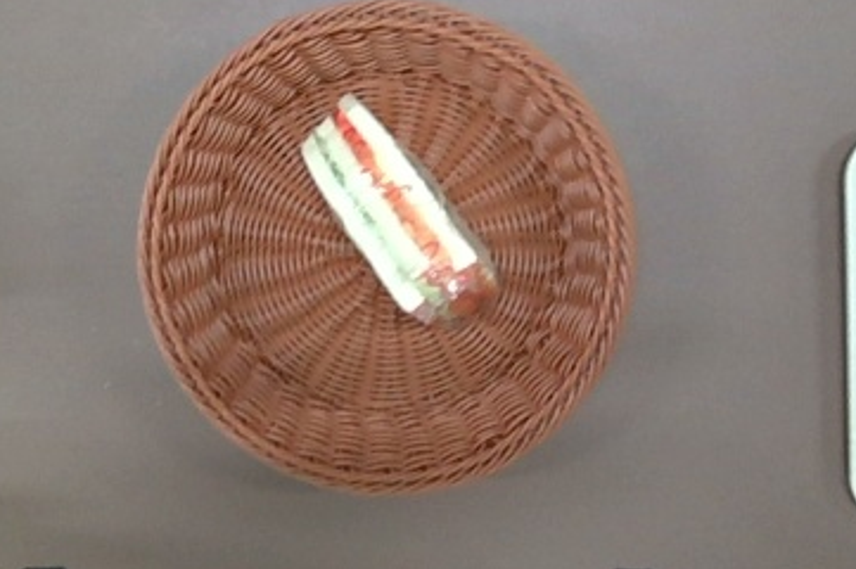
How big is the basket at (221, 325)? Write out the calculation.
Actual size ≈ 29.2 cm
Edge pixels: (138, 246), (634, 246)
Size in pixels = 634 - 138 = 496 px
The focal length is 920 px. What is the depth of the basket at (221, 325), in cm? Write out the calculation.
Depth = focal length × actual size / size in pixels = 920 × 29.2 / 496 = 54.2 cm
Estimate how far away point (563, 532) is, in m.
0.627
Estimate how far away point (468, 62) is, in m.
0.544
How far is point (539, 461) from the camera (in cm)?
62.0
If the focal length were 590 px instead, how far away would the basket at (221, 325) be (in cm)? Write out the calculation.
Depth = focal length × actual size / size in pixels = 590 × 29.2 / 496 = 34.7 cm
